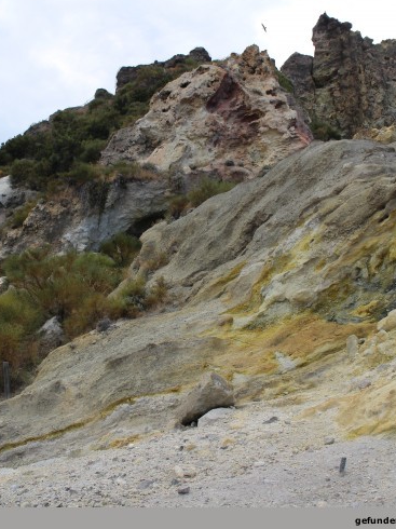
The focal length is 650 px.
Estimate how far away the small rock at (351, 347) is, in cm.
593.0
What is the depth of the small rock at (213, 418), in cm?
531.2
